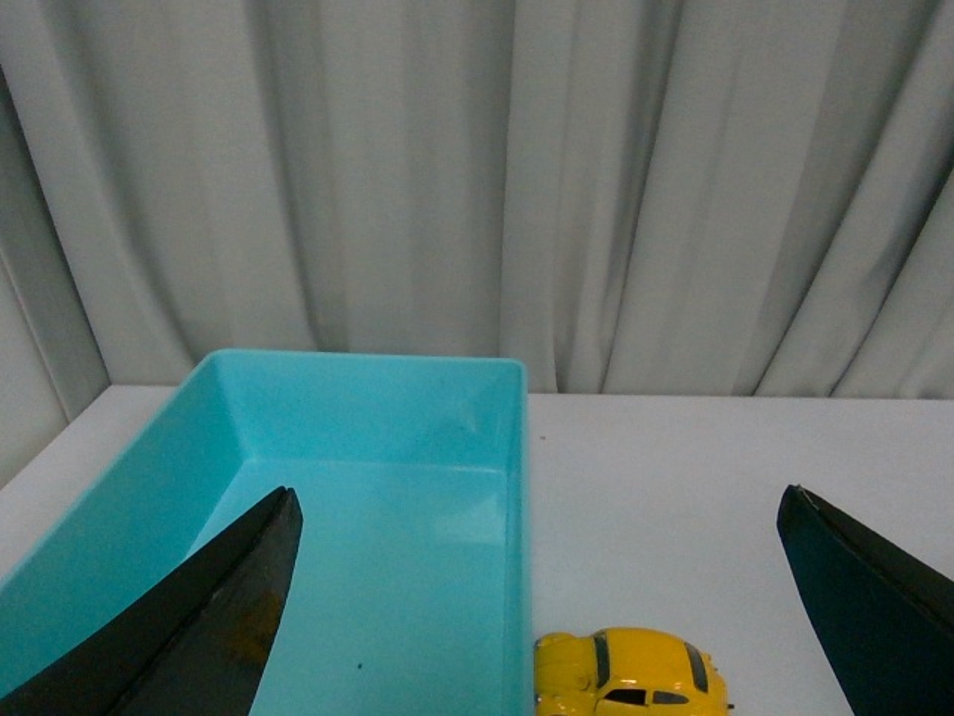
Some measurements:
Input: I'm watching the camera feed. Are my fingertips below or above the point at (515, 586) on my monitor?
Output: The fingertips appear above the point at (515, 586) in the picture.
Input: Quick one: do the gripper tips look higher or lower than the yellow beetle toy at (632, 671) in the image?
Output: In the image, the gripper tips appear higher than the yellow beetle toy at (632, 671).
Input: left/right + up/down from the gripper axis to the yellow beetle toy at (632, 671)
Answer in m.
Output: Move 0.071 m right and 0.216 m down.
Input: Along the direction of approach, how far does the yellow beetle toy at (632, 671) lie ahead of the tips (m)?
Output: 0.106 m from the fingertips.
